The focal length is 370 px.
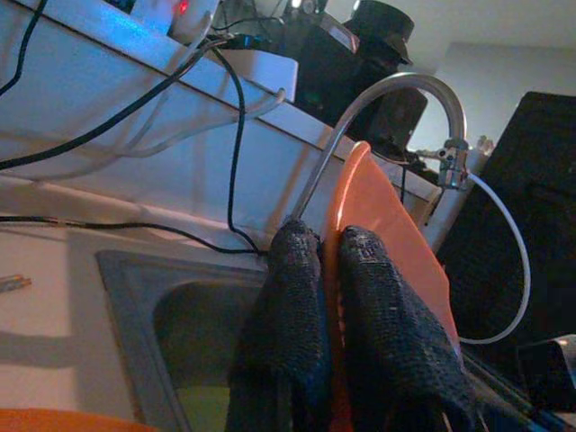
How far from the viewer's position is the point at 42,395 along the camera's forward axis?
8.62 inches

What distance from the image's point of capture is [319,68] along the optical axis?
591 millimetres

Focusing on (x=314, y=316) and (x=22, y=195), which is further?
(x=22, y=195)

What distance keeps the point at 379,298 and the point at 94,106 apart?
39.6cm

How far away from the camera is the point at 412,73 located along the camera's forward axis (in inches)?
17.65

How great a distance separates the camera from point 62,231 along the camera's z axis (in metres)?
0.391

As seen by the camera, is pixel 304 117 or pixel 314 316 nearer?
pixel 314 316

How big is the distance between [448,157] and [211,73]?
0.282 m

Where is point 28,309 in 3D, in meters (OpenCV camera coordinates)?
(-0.197, 0.068, 0.275)

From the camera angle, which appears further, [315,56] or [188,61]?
[315,56]

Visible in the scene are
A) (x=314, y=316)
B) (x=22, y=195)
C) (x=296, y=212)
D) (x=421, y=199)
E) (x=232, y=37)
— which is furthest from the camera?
(x=421, y=199)

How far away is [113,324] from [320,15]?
53.7 centimetres

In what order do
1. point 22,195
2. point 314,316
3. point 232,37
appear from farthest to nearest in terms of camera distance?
point 232,37, point 22,195, point 314,316

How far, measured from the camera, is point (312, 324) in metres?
0.060

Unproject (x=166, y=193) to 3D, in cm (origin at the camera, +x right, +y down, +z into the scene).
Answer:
(-16.1, -3.1, 47.5)

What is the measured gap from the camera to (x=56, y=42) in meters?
0.330

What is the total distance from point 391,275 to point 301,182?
51.1cm

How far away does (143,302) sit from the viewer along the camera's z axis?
347 millimetres

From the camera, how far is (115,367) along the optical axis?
26.2 centimetres

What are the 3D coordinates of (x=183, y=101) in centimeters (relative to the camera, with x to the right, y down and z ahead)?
(-12.3, -13.4, 41.9)

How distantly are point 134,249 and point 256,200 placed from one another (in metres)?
0.192

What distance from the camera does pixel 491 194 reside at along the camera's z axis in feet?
1.551

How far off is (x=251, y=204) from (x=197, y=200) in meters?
0.086
